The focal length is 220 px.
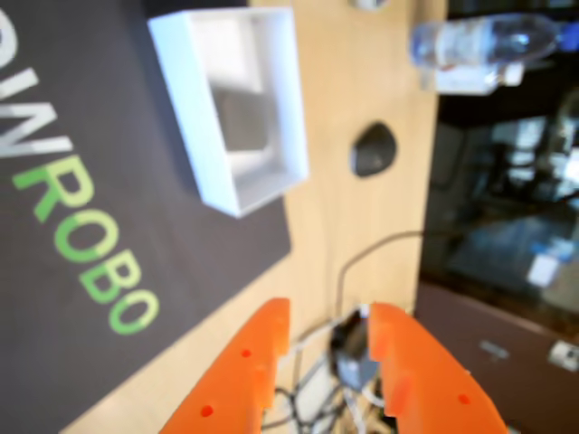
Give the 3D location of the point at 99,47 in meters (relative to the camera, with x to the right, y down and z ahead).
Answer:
(-0.111, -0.103, 0.133)

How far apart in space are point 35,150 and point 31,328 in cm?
11.3

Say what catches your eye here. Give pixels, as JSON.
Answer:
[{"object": "wooden counter", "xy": [362, 225]}, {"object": "white bin", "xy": [237, 108]}, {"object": "dark mat", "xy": [109, 225]}]

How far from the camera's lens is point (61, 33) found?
0.399ft

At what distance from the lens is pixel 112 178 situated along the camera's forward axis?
14.9cm

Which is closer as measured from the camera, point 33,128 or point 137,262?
point 33,128

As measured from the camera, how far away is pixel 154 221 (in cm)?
16.9

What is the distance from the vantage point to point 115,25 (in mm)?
134

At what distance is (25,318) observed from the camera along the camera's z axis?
137 millimetres

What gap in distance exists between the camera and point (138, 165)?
0.513 feet

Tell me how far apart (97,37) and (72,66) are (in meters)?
0.023

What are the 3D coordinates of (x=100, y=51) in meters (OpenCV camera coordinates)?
(-0.111, -0.101, 0.133)

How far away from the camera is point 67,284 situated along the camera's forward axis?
0.483 feet

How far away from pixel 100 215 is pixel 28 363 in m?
0.107

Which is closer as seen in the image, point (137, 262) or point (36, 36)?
point (36, 36)

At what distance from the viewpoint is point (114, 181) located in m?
0.150

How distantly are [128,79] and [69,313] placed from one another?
162mm
